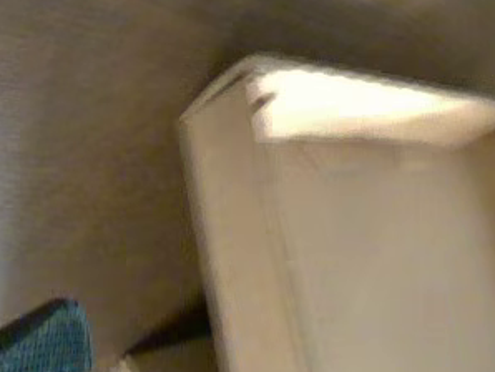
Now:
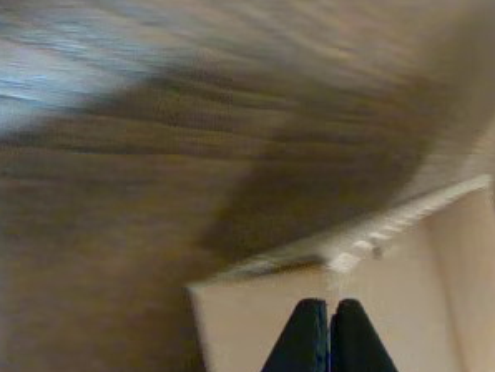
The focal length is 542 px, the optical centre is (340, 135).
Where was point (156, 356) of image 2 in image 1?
[177, 198]
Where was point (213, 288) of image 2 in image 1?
[189, 110]
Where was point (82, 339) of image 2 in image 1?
[101, 144]
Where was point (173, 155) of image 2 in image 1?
[148, 3]
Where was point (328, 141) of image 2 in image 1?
[313, 39]
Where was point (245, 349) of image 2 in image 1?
[210, 152]
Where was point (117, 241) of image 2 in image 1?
[114, 64]
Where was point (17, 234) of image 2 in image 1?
[35, 28]
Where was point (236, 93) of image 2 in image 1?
out of view
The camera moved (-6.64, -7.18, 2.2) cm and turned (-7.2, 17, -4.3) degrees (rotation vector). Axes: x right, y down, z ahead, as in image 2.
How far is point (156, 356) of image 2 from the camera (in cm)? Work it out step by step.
Match in image 1: (177, 198)
Lens distortion: small
Corrected for the turn = (177, 198) rotated by (7.2, -17, 4.3) degrees = (-23, 113)
Disparity in y = 113 - 356 = -243 px
Pixels from centre = 113 - 135 = -22 px
Depth = (focal length * move down - pixels from centre * move ahead) / disparity = (542 * (-7.18) - (-22) * 2.2) / (-243) = (-3891.56 - (-48.4)) / (-243) = -3843.16 / (-243) = 15.8 cm
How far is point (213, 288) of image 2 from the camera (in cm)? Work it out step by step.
Match in image 1: (189, 110)
Lens distortion: small
Corrected for the turn = (189, 110) rotated by (7.2, -17, 4.3) degrees = (-5, 12)
Disparity in y = 12 - 288 = -276 px
Pixels from centre = 12 - 135 = -123 px
Depth = (focal length * move down - pixels from centre * move ahead) / disparity = (542 * (-7.18) - (-123) * 2.2) / (-276) = (-3891.56 - (-270.6)) / (-276) = -3620.96 / (-276) = 13.1 cm
